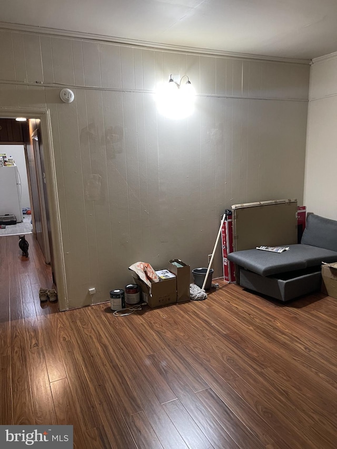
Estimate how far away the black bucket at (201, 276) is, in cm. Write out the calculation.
Opposite edges: (205, 267), (205, 291)
Real span ≈ 26.9 cm
Apparent span = 291 − 267 = 24 px
Focal length ≈ 330 px
Depth = focal length × real span / apparent span = 330 × 26.9 / 24 = 369.9 cm
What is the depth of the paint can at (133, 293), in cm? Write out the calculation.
Opposite edges: (132, 283), (132, 305)
Real span ≈ 22.3 cm
Apparent span = 305 − 283 = 22 px
Depth = focal length × real span / apparent span = 330 × 22.3 / 22 = 334.5 cm
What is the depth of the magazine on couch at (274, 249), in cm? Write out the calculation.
Opposite edges: (256, 248), (289, 249)
Real span ≈ 38.5 cm
Apparent span = √((289 − 256)² + (249 − 248)²) = 33 px
Depth = focal length × real span / apparent span = 330 × 38.5 / 33 = 385.0 cm
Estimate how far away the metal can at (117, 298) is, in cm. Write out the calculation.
Opposite edges: (117, 289), (117, 310)
Real span ≈ 21.5 cm
Apparent span = 310 − 289 = 21 px
Depth = focal length × real span / apparent span = 330 × 21.5 / 21 = 337.9 cm
